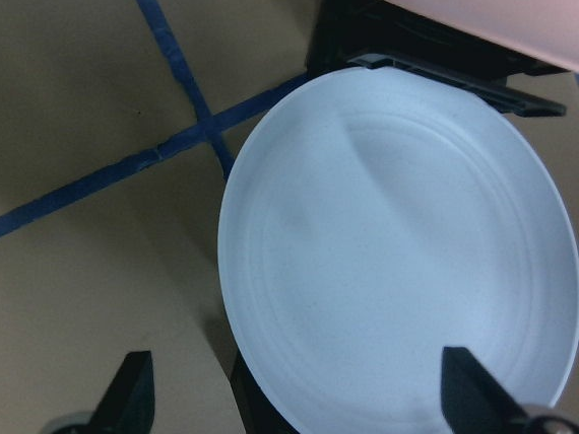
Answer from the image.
Prompt: does the plate at pixel (394, 223) fall within 29cm of gripper tips
Reply YES or NO.
Response: YES

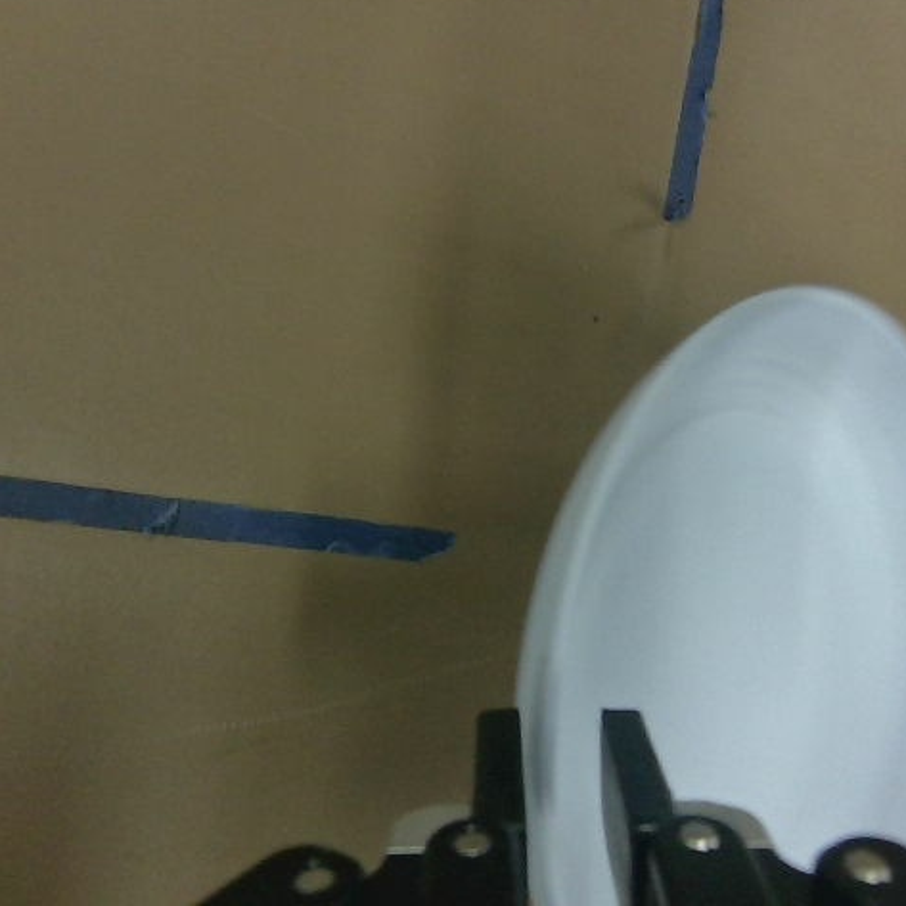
Prompt: does the plate at pixel (765, 579) fall within 16cm of gripper tips
Reply YES or NO.
Response: YES

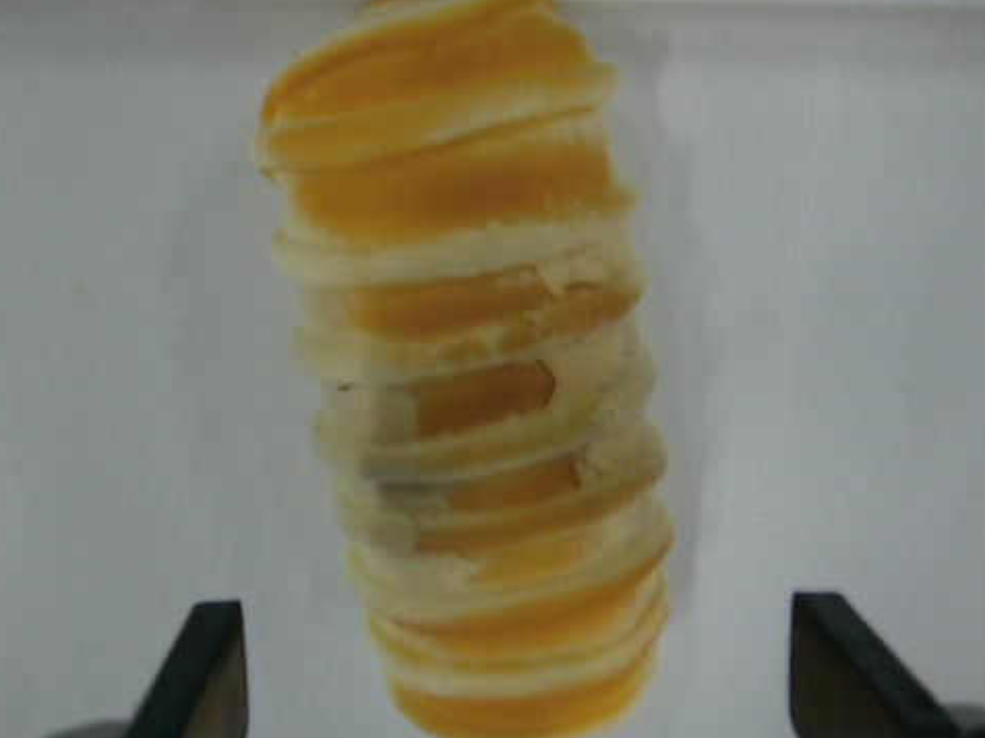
Prompt: does the plate at pixel (71, 395) fall within 6cm of gripper tips
Reply YES or NO.
Response: NO

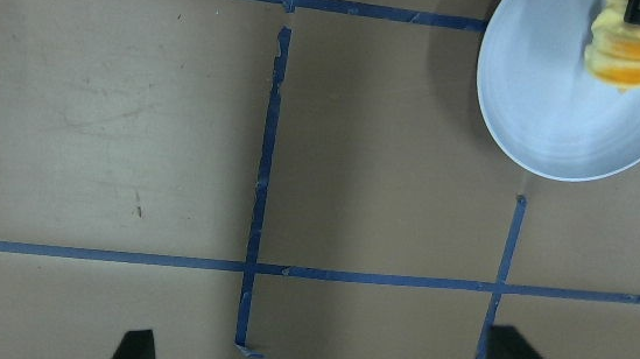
Prompt: does the plate at pixel (567, 126) fall within 90cm of gripper tips
Reply YES or NO.
Response: YES

